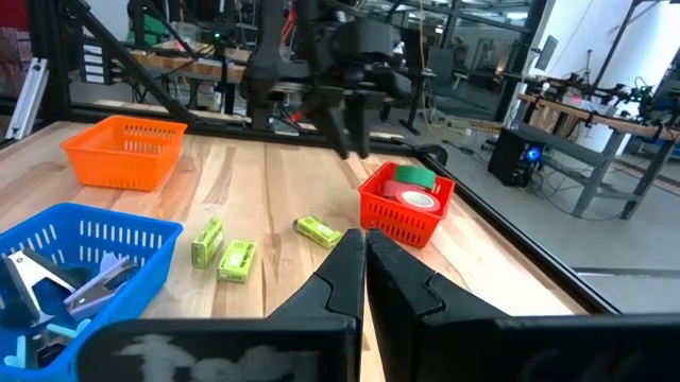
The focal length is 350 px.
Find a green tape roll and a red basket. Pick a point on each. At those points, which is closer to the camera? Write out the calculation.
Green tape roll: at (409, 174), depth ≈ 53.2 cm
Red basket: at (407, 224), depth ≈ 45.3 cm
Comparison: 45.3 < 53.2
Closer to the camera: red basket
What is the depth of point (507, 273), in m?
0.45
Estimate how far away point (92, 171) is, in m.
0.43
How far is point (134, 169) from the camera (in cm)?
44.0
